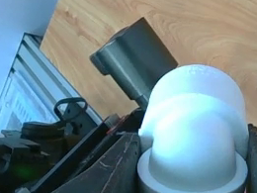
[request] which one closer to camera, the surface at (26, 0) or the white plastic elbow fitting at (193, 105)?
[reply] the white plastic elbow fitting at (193, 105)
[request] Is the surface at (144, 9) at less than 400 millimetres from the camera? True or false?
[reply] false
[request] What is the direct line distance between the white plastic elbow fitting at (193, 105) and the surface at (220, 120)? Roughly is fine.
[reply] 10 millimetres
